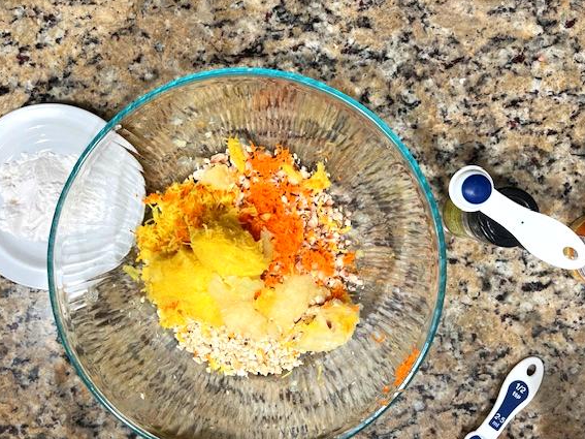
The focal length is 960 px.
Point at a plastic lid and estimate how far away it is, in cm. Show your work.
Pixel: (498, 229)
Endpoints: (488, 240), (524, 191)
Span in the image = √((524 − 488)² + (240 − 191)²) = 61 px
Real span ≈ 4.4 cm
Distance = focal length × real span ÷ span in the image = 960 × 4.4 ÷ 61 = 69.2 cm
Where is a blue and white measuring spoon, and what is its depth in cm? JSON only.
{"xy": [518, 219], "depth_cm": 67.5}
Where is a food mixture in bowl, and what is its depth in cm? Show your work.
Pixel: (251, 262)
Endpoints: (201, 167), (300, 362)
Span in the image = √((300 − 201)² + (362 − 167)²) = 219 px
Real span ≈ 16.4 cm
Distance = focal length × real span ÷ span in the image = 960 × 16.4 ÷ 219 = 71.9 cm
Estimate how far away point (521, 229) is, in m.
0.675
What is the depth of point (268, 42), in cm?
74.9
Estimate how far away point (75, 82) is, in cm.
74.8
